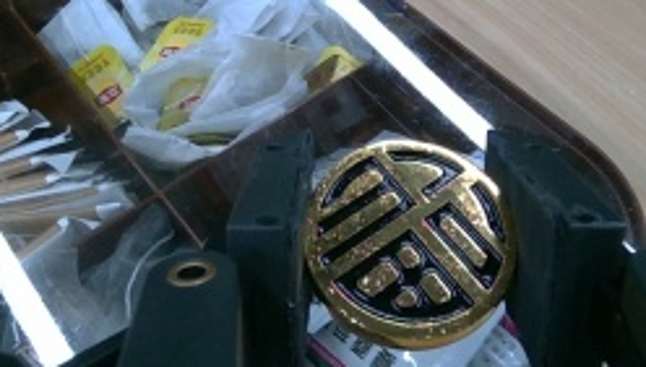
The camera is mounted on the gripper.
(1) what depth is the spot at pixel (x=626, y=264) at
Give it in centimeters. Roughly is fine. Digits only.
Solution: 7
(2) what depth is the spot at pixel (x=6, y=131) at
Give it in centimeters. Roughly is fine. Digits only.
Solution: 22
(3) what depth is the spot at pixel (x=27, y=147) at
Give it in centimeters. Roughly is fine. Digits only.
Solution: 22
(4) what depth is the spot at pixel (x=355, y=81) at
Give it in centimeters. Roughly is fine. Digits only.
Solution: 23
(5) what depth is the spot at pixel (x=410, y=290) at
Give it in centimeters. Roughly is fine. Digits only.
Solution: 8
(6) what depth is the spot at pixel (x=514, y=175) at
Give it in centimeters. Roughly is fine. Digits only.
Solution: 8
